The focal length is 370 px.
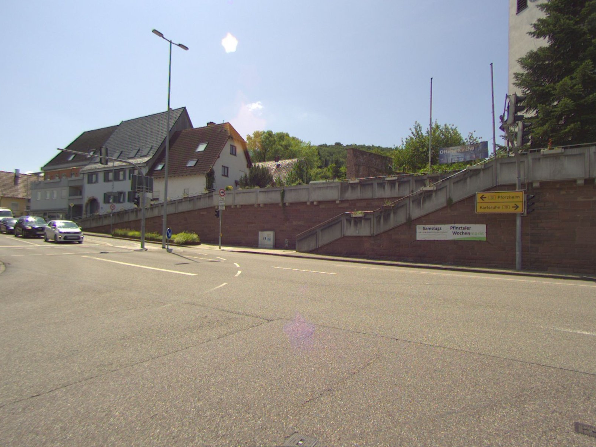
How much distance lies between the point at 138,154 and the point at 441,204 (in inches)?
1560

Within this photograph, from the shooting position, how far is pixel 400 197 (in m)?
21.3

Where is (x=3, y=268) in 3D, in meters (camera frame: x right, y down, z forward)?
(-8.92, 1.32, 10.86)

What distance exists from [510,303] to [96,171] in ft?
176

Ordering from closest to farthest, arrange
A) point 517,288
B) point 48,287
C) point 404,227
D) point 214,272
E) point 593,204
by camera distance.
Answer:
point 48,287, point 517,288, point 214,272, point 593,204, point 404,227

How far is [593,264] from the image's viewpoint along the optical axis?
1646 centimetres

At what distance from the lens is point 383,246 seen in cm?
2188

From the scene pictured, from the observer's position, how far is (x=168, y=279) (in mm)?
9791

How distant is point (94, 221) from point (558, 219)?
1744 inches

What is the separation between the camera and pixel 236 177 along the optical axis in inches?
1783

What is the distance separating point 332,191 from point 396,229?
21.5 feet

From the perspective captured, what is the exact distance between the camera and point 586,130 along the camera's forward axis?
2347cm

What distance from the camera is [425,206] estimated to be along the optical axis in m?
20.5

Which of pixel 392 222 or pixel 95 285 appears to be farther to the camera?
pixel 392 222

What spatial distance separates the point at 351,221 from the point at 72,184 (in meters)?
48.5

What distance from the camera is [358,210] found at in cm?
2271

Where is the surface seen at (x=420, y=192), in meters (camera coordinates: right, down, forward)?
(6.82, -1.68, 20.69)

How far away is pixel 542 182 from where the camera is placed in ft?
57.6

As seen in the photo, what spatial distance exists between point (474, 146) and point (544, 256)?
407 inches

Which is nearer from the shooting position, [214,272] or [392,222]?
[214,272]

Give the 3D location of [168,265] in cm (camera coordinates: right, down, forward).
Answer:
(-460, 143, 1286)

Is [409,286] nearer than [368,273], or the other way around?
[409,286]

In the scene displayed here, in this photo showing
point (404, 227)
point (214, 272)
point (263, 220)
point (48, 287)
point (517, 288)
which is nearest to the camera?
point (48, 287)
